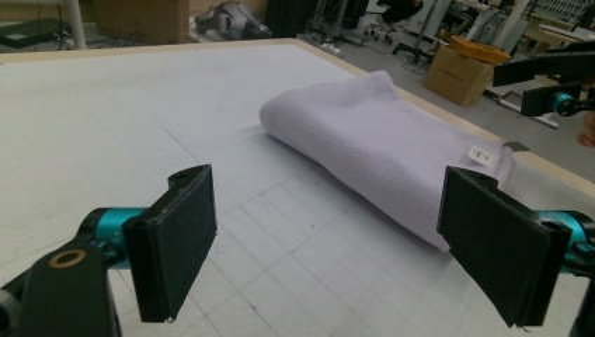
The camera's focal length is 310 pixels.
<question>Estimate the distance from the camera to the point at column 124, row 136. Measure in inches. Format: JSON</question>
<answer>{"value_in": 9.2}</answer>
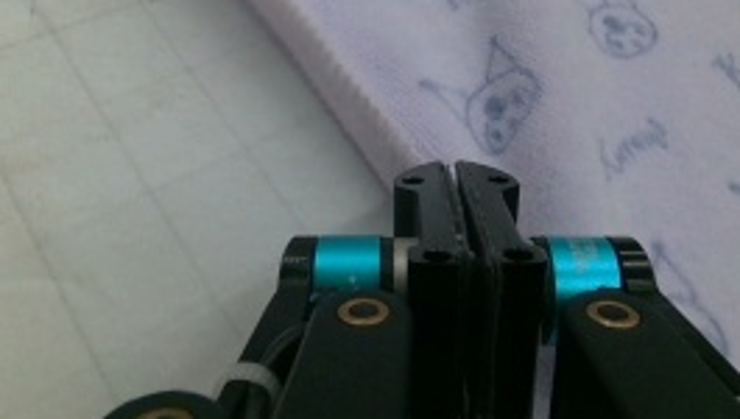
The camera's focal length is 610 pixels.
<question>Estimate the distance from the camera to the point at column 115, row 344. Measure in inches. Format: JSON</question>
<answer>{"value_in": 3.9}</answer>
